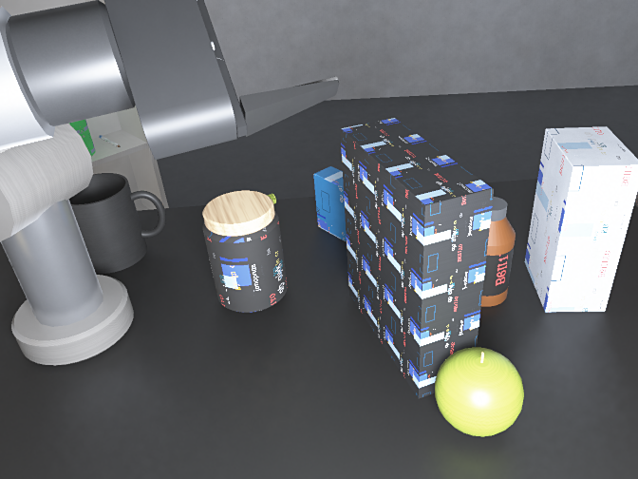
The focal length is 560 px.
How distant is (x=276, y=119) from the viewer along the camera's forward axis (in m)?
0.334

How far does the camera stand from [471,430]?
457 millimetres

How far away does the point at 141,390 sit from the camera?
560 mm

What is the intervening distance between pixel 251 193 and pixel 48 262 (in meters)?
0.218

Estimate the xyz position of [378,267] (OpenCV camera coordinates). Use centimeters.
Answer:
(5.8, 2.7, 53.9)

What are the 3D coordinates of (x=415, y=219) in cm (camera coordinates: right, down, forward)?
(7.5, -1.6, 43.0)

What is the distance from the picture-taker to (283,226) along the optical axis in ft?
2.634

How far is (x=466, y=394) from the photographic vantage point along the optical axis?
44.9 centimetres

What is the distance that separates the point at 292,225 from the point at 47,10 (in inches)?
20.60

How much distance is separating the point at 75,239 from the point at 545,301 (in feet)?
1.655

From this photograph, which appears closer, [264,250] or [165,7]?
[165,7]

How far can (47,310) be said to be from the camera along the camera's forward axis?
587 mm

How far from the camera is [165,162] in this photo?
98.70 inches

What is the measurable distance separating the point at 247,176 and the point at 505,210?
183.5cm

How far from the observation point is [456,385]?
45.6 centimetres

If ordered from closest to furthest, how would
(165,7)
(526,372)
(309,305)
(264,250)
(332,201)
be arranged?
(165,7) → (526,372) → (264,250) → (309,305) → (332,201)
